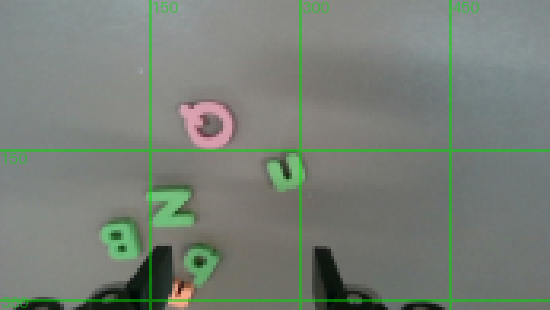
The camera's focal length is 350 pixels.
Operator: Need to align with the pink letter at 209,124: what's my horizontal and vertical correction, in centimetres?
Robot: Left 2.8 cm, then up 6.7 cm
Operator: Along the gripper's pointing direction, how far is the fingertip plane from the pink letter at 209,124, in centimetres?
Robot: About 8.9 cm
